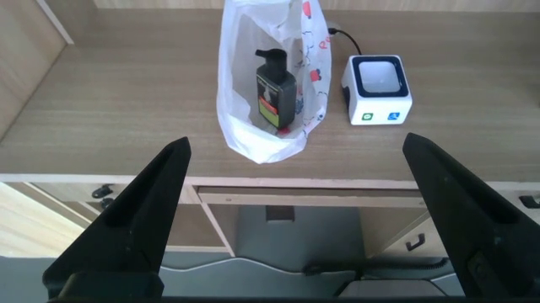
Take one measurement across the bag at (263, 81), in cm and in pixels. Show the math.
Real size ≈ 18.1 cm
Endpoints: (218, 81), (329, 81)
Size in pixels = 329 - 218 = 111 px
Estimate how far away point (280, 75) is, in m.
0.40
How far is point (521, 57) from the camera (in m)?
0.59
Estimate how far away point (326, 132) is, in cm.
48.0
